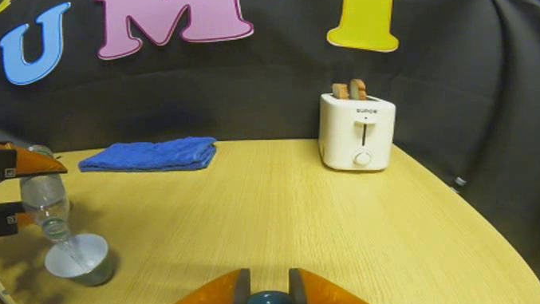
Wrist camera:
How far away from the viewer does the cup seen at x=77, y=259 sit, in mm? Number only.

204

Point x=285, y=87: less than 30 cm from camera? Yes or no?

No.

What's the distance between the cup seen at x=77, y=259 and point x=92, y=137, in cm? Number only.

59.8

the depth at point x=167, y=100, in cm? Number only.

61.1

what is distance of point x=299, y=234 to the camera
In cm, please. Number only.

30.7

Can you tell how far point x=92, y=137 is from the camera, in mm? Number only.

659

